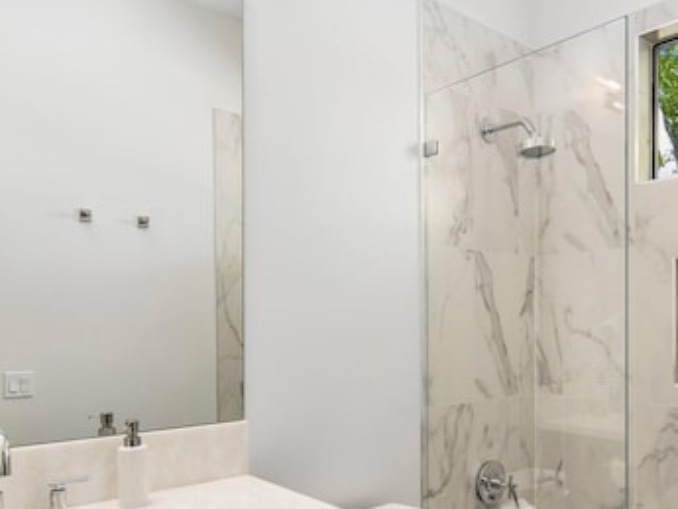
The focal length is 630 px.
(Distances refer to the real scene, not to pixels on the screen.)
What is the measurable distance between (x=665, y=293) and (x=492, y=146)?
82cm

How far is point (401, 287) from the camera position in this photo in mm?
2099

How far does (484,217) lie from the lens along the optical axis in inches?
86.3

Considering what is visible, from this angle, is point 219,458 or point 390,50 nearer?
point 219,458

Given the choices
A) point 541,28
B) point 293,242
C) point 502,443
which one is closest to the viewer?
point 293,242

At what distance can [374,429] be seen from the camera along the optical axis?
1972mm

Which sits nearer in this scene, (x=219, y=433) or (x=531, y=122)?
(x=219, y=433)

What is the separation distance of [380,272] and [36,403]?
1089mm

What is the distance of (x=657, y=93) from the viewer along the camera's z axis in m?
2.47

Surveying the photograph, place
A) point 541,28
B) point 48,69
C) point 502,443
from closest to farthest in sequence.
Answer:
point 48,69, point 502,443, point 541,28

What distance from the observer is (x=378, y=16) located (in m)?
2.11

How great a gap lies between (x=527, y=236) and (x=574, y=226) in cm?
16

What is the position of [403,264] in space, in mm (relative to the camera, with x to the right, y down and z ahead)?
(219, 39, 2114)

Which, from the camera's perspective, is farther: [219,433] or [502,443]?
[502,443]

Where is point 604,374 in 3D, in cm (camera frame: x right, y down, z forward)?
(80, 37, 186)

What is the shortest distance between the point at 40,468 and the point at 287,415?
660 mm

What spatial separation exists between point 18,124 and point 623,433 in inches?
68.7

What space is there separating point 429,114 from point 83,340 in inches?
54.1

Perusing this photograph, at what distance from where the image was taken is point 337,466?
6.09 ft

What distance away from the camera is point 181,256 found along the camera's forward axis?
160 centimetres

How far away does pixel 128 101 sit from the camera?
1554mm

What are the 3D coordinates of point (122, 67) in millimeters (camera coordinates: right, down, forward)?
(-521, -444, 1551)

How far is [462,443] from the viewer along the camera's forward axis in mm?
2149
